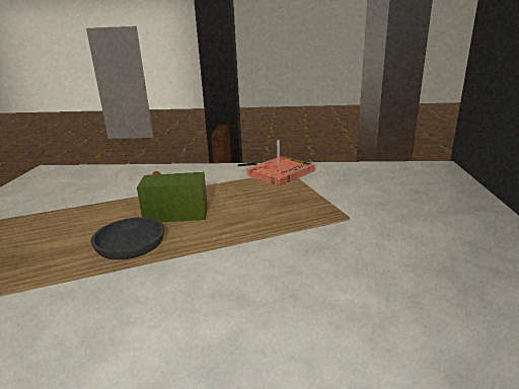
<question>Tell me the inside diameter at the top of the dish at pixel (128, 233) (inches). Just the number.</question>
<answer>4</answer>
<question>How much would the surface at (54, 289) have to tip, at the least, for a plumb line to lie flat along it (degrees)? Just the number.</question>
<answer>89</answer>
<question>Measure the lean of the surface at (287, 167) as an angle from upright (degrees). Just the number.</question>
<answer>90</answer>
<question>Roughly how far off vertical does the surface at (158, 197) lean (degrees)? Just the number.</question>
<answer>0</answer>
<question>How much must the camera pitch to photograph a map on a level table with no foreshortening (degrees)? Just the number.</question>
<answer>66</answer>
